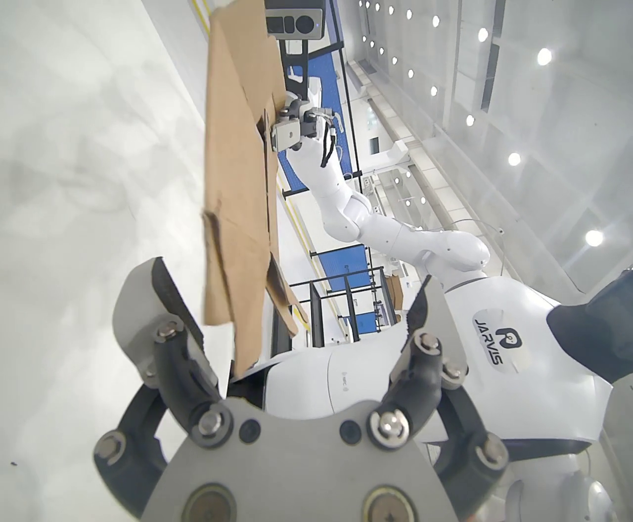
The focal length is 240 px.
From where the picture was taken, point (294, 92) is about 30 centimeters away.
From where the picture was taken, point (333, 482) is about 5 centimeters away.
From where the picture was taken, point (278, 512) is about 4 centimeters away.
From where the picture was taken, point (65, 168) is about 22 centimeters away.
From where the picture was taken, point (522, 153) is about 319 centimeters away.
